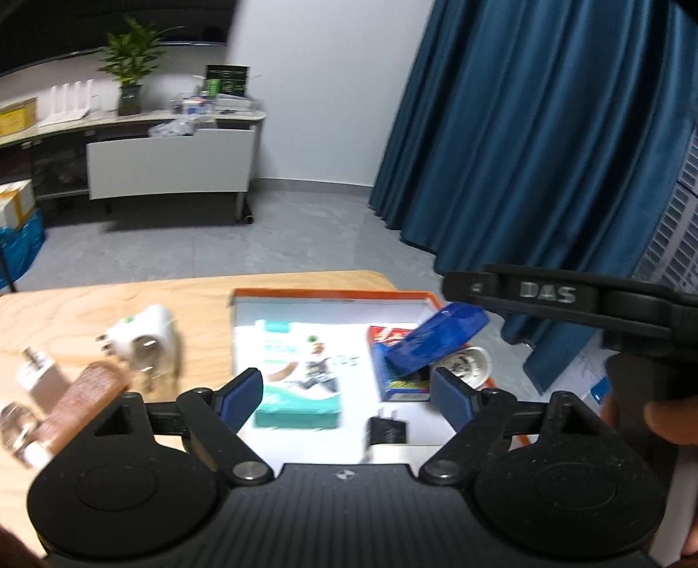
Question: Which sits in front relative to the camera, the orange-rimmed tray located at <331, 296> or the translucent blue plastic case located at <438, 341>?
Answer: translucent blue plastic case

Question: Check which of point <398, 121> and the black USB charger located at <386, 430> is farther from the camera.
Answer: point <398, 121>

Question: Say how far the orange-rimmed tray located at <331, 296> is from the brown tube located at <83, 401>. [centimetres] Just the number.
Answer: 26.2

Question: Which is the closer of the two, point <440, 157> or point <235, 374>?
Answer: point <235, 374>

